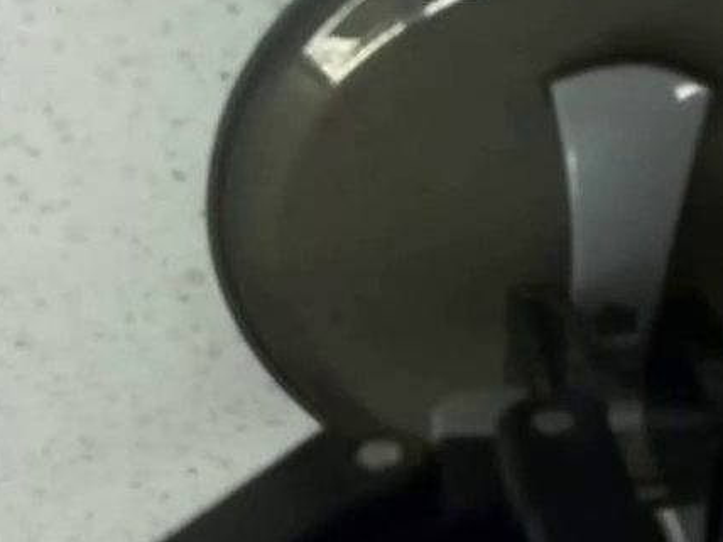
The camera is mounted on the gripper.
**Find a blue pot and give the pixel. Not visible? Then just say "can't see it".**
can't see it

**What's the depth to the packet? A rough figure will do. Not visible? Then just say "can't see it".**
can't see it

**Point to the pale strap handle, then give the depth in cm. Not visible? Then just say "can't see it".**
(630, 140), 15 cm

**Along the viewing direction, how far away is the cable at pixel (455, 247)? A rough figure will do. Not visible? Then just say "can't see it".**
can't see it

